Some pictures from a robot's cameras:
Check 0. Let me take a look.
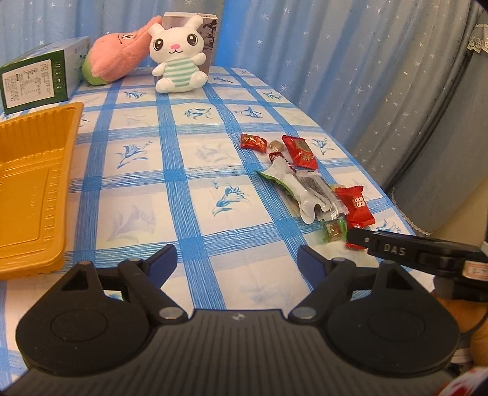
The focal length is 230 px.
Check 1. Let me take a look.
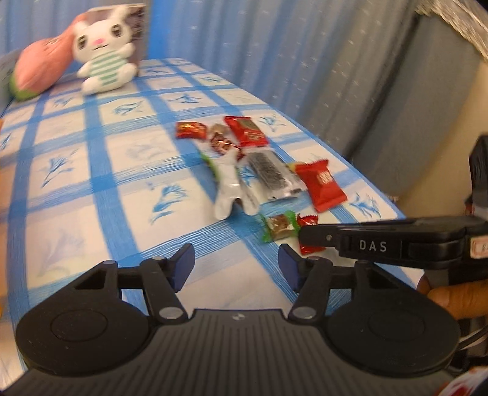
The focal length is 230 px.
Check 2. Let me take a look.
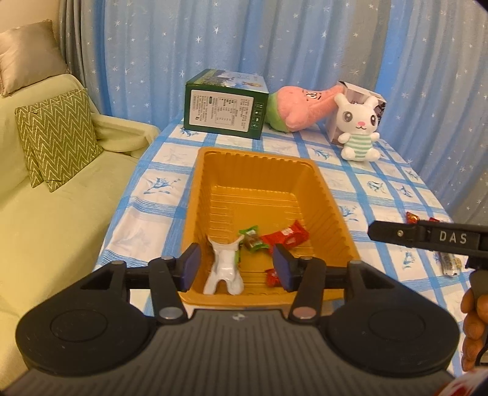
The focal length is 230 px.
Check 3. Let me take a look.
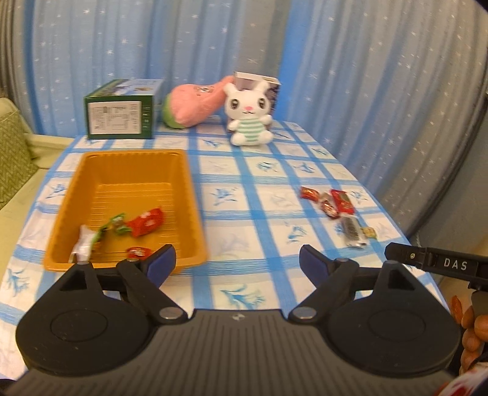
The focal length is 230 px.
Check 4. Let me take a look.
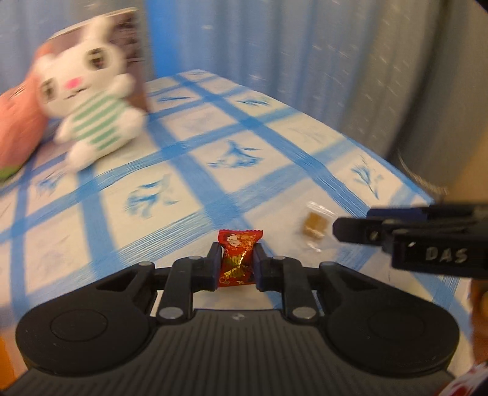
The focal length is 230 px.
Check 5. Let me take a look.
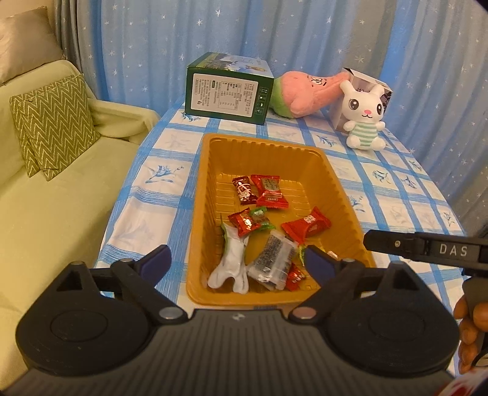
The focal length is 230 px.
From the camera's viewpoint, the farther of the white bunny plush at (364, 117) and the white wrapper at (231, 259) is the white bunny plush.
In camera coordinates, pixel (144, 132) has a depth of 38 in.
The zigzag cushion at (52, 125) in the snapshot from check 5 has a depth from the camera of 28 in.
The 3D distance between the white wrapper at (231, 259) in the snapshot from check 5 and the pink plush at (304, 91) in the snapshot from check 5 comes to 19 in.
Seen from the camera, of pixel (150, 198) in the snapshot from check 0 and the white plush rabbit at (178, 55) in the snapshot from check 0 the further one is the white plush rabbit at (178, 55) in the snapshot from check 0.
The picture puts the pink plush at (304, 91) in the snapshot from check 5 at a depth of 22 in.
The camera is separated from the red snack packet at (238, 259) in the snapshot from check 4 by 6 in.
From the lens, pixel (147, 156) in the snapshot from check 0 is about 12 in away.
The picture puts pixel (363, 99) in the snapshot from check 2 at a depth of 21 in.
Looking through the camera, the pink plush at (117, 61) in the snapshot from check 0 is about 17 in away.
